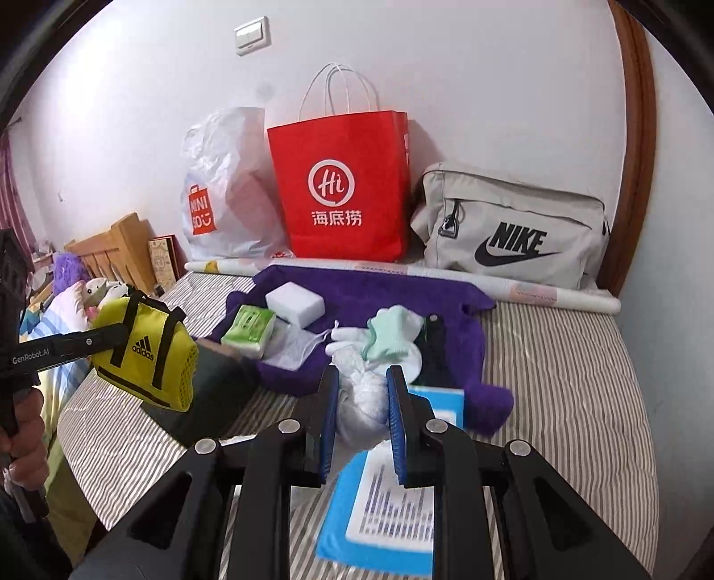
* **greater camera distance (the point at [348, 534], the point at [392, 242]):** The point at [392, 242]
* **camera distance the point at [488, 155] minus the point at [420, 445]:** 354mm
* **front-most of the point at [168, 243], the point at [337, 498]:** The point at [337, 498]
